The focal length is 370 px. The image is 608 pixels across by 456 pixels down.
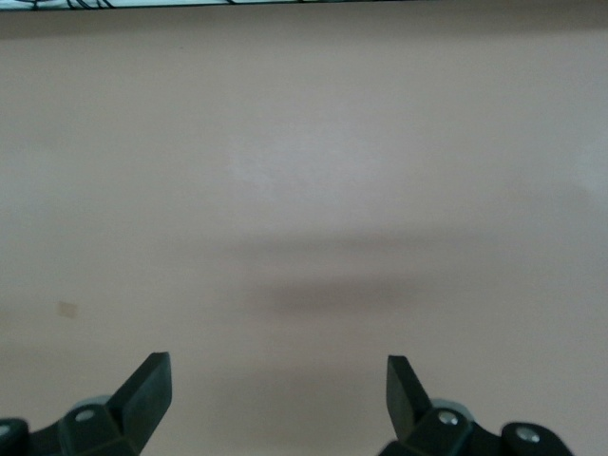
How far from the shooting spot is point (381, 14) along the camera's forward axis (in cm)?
53.7

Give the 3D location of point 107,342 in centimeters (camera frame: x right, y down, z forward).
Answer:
(-32.2, 18.3, 59.1)

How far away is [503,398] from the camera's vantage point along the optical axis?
1.914ft

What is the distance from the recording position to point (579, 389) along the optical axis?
0.580 metres

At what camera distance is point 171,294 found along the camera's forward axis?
58.3 centimetres

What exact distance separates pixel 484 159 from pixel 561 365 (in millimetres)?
350

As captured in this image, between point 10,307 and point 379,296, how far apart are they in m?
0.594

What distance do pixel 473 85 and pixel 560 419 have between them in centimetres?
54.4

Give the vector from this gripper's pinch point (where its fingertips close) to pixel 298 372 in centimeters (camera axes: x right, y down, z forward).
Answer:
(-0.1, 17.0, 42.5)

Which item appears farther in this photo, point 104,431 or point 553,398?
point 553,398

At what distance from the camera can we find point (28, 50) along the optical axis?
21.81 inches

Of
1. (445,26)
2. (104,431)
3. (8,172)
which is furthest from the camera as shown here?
(8,172)

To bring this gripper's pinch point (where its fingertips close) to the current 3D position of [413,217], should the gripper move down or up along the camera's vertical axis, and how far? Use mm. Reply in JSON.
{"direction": "up", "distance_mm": 79}

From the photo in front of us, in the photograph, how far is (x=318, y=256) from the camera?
0.572m

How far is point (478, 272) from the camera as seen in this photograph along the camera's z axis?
0.569 meters

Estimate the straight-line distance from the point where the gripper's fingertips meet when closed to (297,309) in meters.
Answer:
0.421

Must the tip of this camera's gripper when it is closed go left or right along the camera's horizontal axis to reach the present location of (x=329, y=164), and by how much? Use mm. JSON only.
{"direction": "right", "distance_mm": 45}

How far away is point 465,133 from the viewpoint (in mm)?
552

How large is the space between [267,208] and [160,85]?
248mm

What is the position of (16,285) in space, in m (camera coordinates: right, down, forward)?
(-0.467, 0.090, 0.587)

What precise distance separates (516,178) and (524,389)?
336 mm

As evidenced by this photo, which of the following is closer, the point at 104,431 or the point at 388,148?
the point at 104,431

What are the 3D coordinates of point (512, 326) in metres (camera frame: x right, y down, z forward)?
(0.325, 0.153, 0.575)

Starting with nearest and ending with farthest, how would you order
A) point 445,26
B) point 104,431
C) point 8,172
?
point 104,431 → point 445,26 → point 8,172

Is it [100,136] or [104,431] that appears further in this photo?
[100,136]

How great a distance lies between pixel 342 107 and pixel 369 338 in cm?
36.0

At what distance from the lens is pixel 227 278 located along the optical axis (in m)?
0.578
